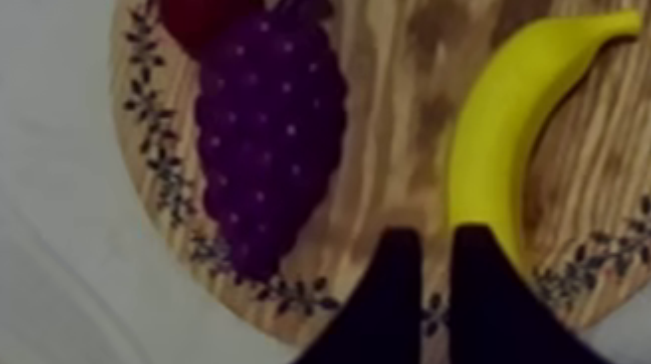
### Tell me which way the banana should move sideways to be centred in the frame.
left

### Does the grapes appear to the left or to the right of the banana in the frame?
left

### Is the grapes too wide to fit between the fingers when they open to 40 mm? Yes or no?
Yes

